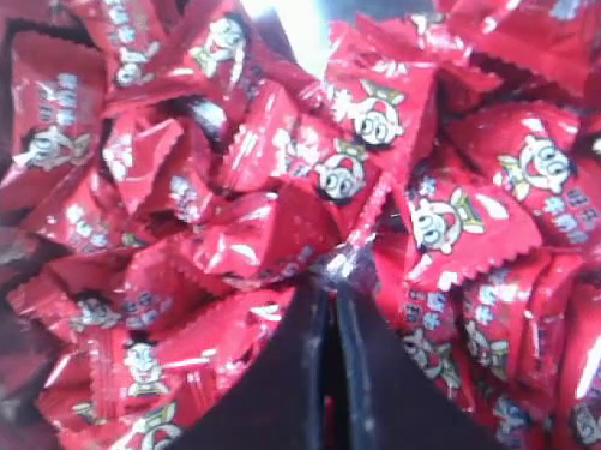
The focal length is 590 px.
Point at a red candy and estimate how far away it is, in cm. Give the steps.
Pixel: (58, 76)
Endpoints: (47, 190), (61, 40)
Apparent size = sqrt((61 - 47)**2 + (190 - 40)**2) = 151 px
Real size ~ 3.9 cm
Depth = focal length * real size / apparent size = 590 * 3.9 / 151 = 15.2 cm
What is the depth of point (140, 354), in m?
0.153
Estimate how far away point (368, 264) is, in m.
0.143
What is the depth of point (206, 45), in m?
0.143
